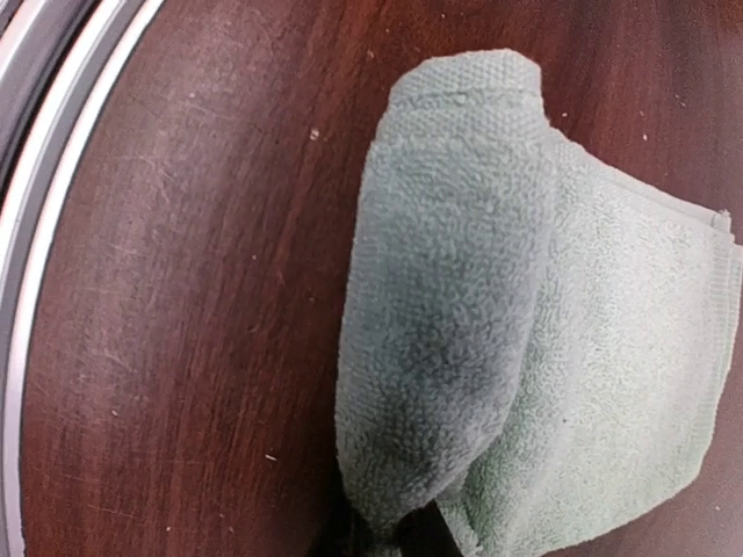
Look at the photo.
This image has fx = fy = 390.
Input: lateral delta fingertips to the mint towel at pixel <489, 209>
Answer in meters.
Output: right by 0.017 m
